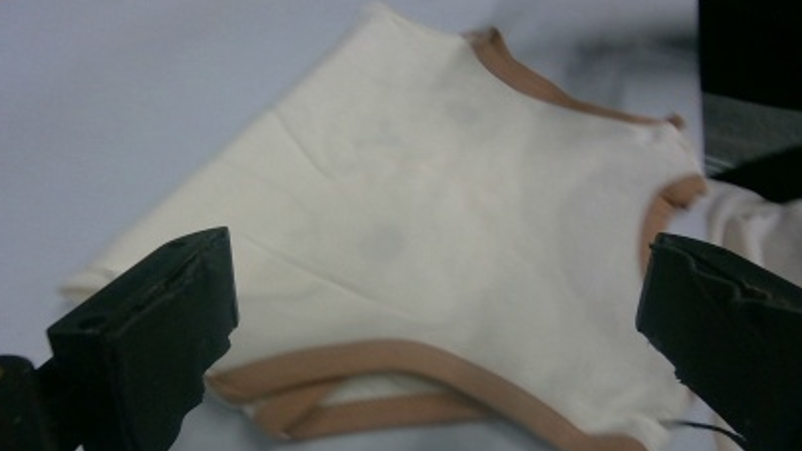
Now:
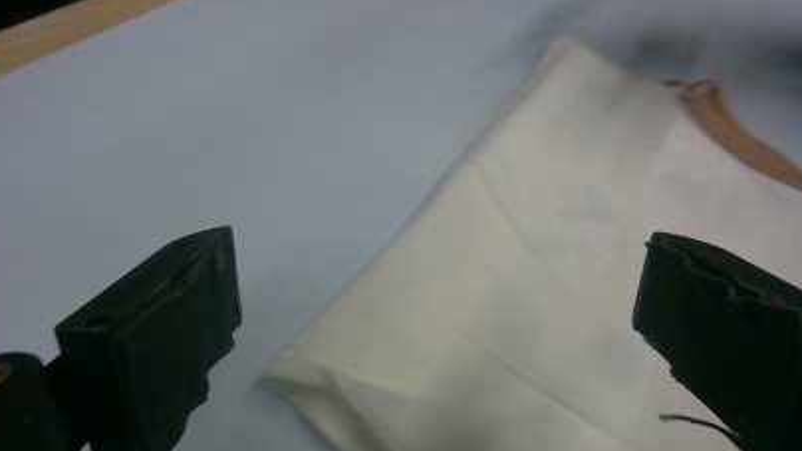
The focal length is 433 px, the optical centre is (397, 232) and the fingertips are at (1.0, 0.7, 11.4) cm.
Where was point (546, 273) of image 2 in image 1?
[334, 188]
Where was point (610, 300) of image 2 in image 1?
[387, 203]
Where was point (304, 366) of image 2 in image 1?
[102, 276]
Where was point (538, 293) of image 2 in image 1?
[325, 203]
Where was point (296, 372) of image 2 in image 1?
[96, 282]
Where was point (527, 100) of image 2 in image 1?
[332, 56]
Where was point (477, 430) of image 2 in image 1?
[270, 310]
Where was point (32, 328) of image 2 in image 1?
out of view
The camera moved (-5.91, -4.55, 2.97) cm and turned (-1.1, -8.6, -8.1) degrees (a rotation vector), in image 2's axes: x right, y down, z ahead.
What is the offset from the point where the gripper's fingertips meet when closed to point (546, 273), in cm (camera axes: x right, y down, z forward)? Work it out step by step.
Same point in image 1: (334, 188)
Lens distortion: small
With the camera's turn undone = (334, 188) rotated by (1.1, 8.6, 8.1) degrees = (406, 176)
Disparity in x = 406 - 546 = -140 px
Pixels from centre = 406 - 397 = 9 px
Depth = (focal length * move right - pixels from centre * move ahead) / disparity = (433 * (-5.91) - 9 * 2.97) / (-140) = (-2559.03 - 26.73) / (-140) = -2585.76 / (-140) = 18.5 cm
Right of the camera = (x - centre x) * depth / focal length = (546 - 397) * 18.5 / 433 = 6.4 cm
Down from the camera = (y - centre y) * depth / focal length = (273 - 232) * 18.5 / 433 = 1.8 cm
Offset = (right, down, depth) - fingertips = (6.4, 1.8, 18.5) - (1.0, 0.7, 11.4) = (5.4, 1.1, 7.1) cm
Between the fingers? no
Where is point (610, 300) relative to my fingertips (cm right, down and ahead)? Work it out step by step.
Same point in image 1: (387, 203)
Lens distortion: small
With the camera's turn undone = (387, 203) rotated by (1.1, 8.6, 8.1) degrees = (457, 198)
Disparity in x = 457 - 610 = -153 px
Pixels from centre = 457 - 397 = 60 px
Depth = (focal length * move right - pixels from centre * move ahead) / disparity = (433 * (-5.91) - 60 * 2.97) / (-153) = (-2559.03 - 178.2) / (-153) = -2737.23 / (-153) = 17.9 cm
Right of the camera = (x - centre x) * depth / focal length = (610 - 397) * 17.9 / 433 = 8.8 cm
Down from the camera = (y - centre y) * depth / focal length = (300 - 232) * 17.9 / 433 = 2.8 cm
Offset = (right, down, depth) - fingertips = (8.8, 2.8, 17.9) - (1.0, 0.7, 11.4) = (7.8, 2.1, 6.5) cm
Between the fingers? no
